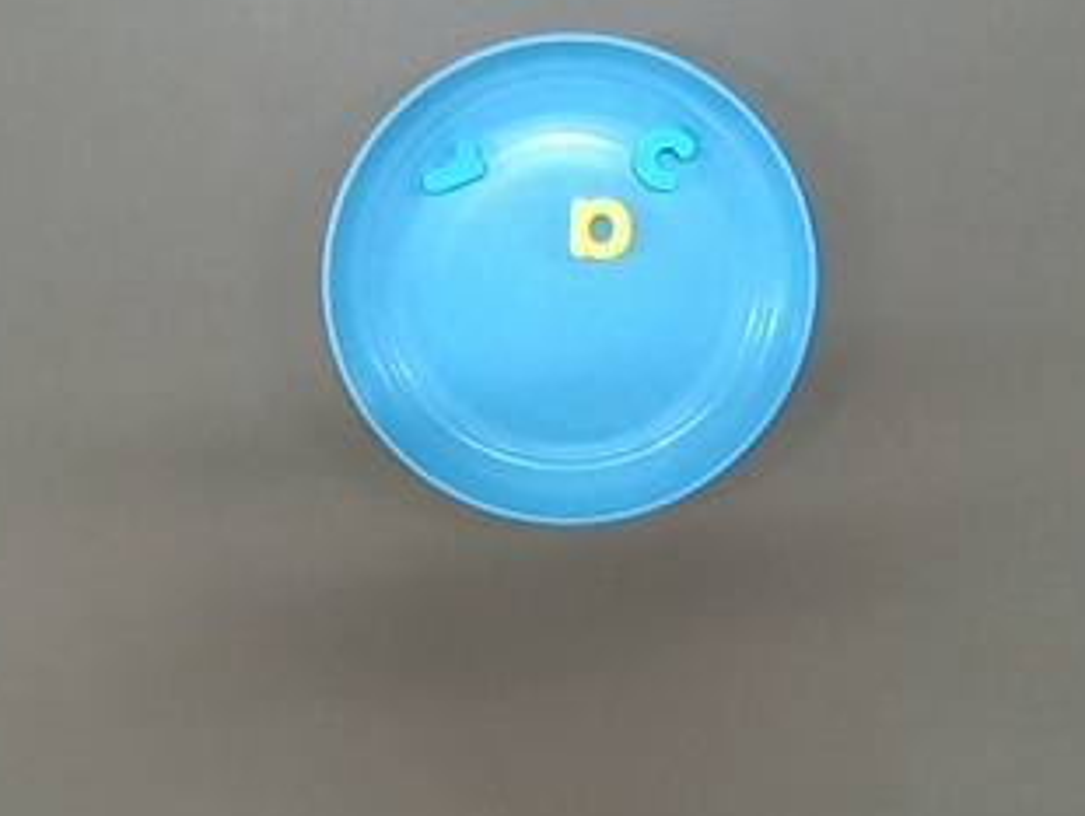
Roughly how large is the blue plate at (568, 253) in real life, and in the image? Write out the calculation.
True size ≈ 19.7 cm
Edge pixels: (396, 452), (742, 105)
Size in the image = √((742 - 396)² + (452 - 105)²) = 490 px
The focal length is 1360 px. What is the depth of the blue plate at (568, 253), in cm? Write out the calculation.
Distance = focal length × true size / size in the image = 1360 × 19.7 / 490 = 54.7 cm
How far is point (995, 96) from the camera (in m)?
0.542
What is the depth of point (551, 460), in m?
0.574
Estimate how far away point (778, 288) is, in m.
0.549
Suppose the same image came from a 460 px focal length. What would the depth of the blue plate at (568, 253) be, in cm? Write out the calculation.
Distance = focal length × true size / size in the image = 460 × 19.7 / 490 = 18.5 cm
